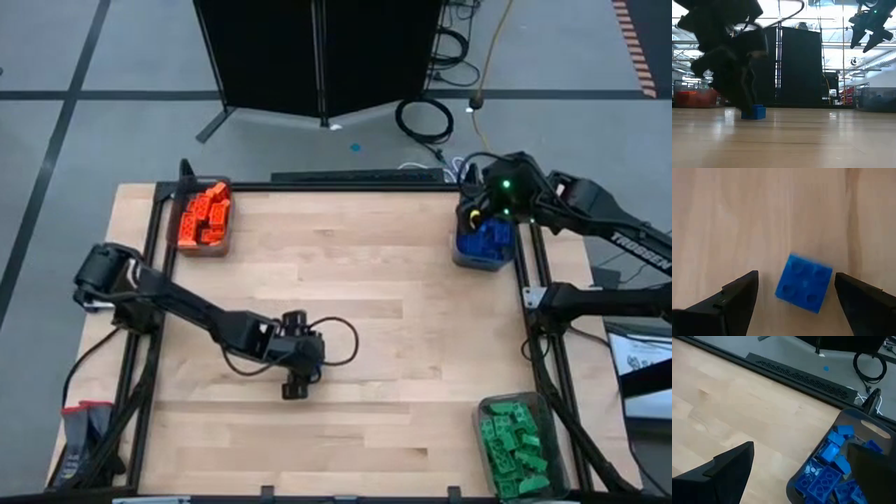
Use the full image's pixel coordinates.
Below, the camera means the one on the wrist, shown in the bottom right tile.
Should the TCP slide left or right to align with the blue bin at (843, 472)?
right
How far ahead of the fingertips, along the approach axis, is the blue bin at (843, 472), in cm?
12.8
